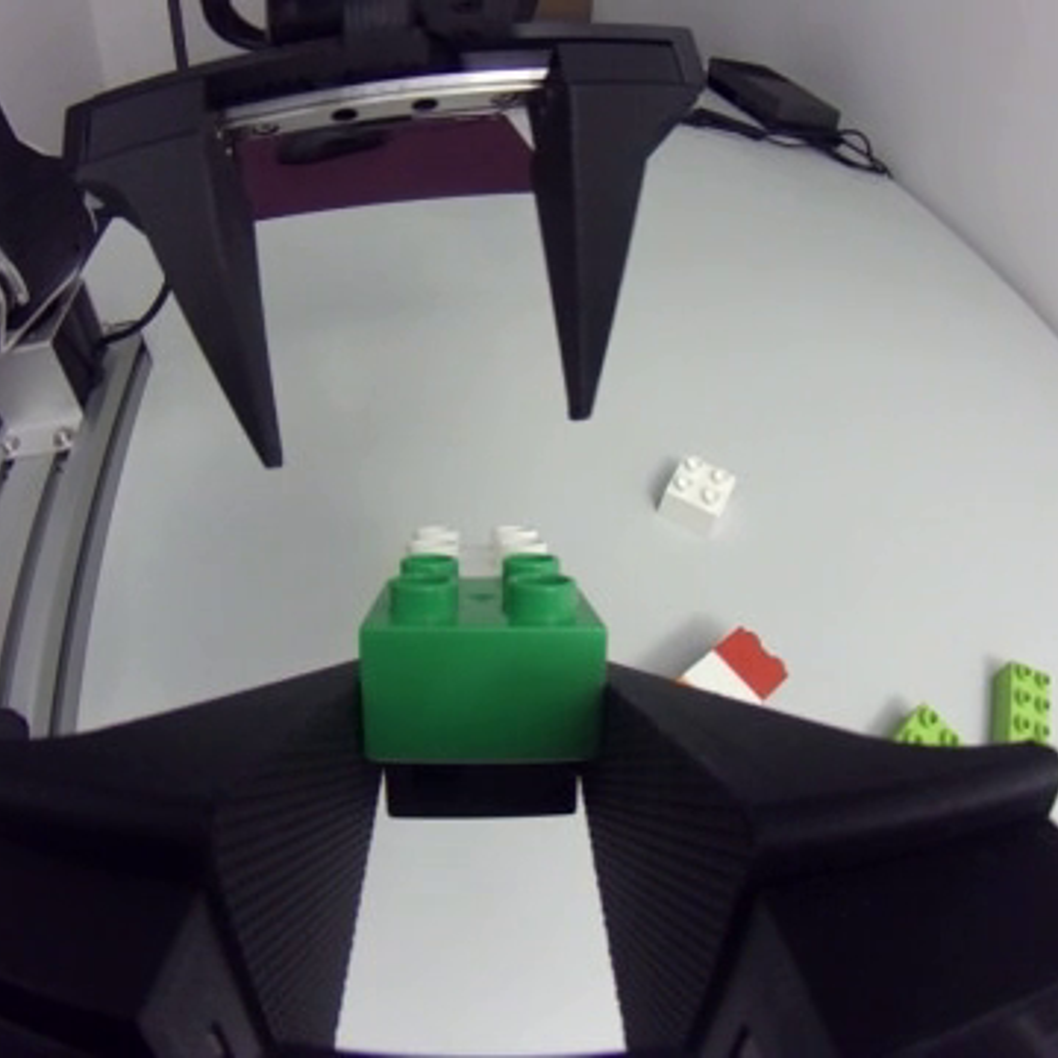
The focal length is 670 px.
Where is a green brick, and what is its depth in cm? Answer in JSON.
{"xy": [480, 648], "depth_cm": 8.2}
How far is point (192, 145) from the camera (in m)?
0.116
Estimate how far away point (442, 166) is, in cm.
63.3
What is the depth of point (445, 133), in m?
0.698
